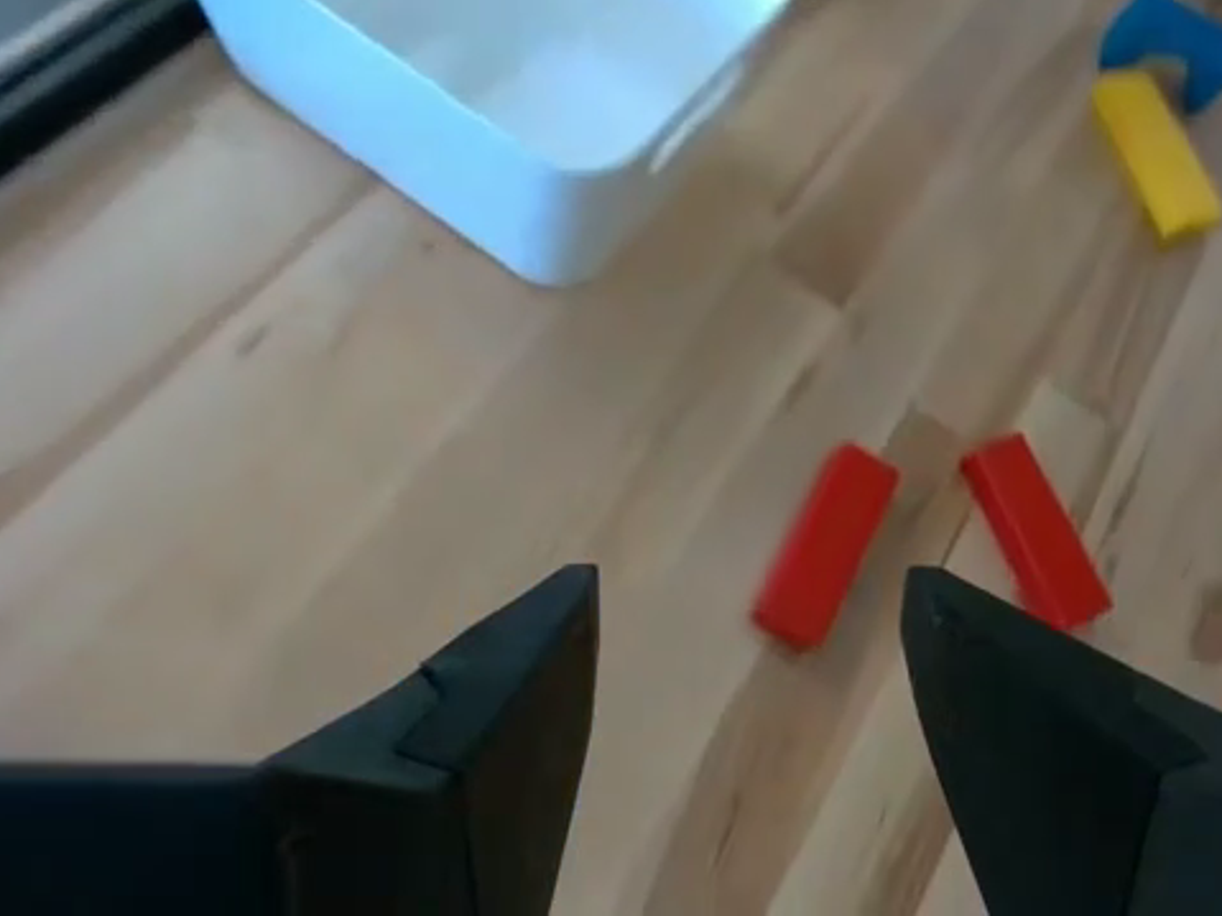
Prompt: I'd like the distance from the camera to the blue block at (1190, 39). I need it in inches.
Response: It's about 16.4 inches away.

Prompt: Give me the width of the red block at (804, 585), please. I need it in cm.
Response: 2.6 centimeters wide.

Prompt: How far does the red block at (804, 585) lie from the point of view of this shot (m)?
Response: Depth: 0.286 meters.

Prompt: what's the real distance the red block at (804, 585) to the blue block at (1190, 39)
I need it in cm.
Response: Just about 36.1 centimeters.

